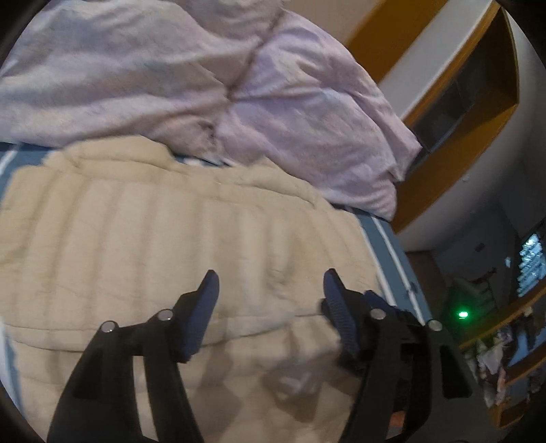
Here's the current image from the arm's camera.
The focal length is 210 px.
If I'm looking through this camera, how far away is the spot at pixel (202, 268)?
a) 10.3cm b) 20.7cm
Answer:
b
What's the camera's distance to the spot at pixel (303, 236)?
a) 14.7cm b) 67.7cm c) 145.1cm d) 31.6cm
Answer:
d
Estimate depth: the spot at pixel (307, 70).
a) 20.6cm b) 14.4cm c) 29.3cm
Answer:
c
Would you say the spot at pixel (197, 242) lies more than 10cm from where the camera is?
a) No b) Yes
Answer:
b
